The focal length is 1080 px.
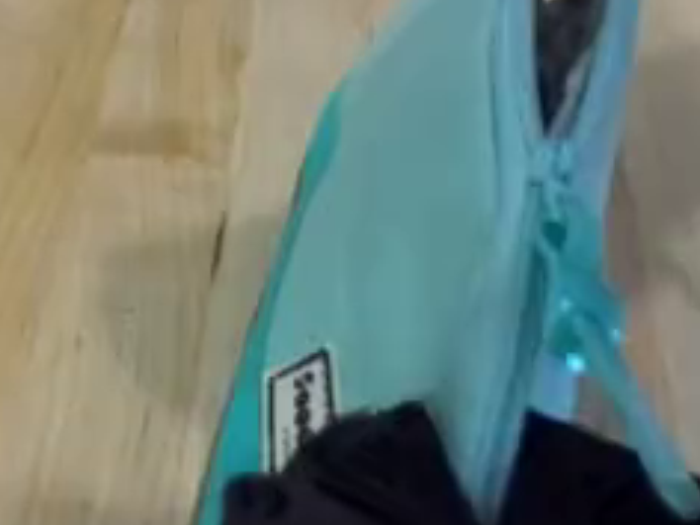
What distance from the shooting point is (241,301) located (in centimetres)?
31.5

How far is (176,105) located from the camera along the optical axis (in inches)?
14.51

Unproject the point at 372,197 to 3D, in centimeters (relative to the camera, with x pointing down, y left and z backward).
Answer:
(-1.3, -0.4, -22.3)

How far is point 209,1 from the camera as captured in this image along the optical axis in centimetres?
41.2

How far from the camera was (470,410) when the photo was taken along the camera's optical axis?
0.185 metres

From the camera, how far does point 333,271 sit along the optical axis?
22.2 cm

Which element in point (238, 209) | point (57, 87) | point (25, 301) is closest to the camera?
point (25, 301)

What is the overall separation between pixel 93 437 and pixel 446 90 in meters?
0.126

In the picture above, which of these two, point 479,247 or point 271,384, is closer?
point 479,247

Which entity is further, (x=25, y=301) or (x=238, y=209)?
(x=238, y=209)

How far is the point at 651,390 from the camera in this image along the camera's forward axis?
0.326m

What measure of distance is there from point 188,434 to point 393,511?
13.2cm

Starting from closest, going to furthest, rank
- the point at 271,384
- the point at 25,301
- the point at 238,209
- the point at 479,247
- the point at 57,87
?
the point at 479,247, the point at 271,384, the point at 25,301, the point at 238,209, the point at 57,87

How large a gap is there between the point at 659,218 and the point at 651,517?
0.744ft

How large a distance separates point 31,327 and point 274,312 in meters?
0.095

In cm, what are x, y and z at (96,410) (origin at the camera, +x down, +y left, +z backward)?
(3.9, 6.7, -27.7)

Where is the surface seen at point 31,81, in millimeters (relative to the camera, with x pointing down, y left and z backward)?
(-61, 108, -361)

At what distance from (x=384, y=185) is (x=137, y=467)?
0.335 feet

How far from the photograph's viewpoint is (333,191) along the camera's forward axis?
0.764 ft

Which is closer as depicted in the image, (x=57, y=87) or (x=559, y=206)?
(x=559, y=206)

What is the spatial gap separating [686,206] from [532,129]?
19.6 centimetres

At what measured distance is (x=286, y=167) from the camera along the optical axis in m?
0.359

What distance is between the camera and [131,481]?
266 mm
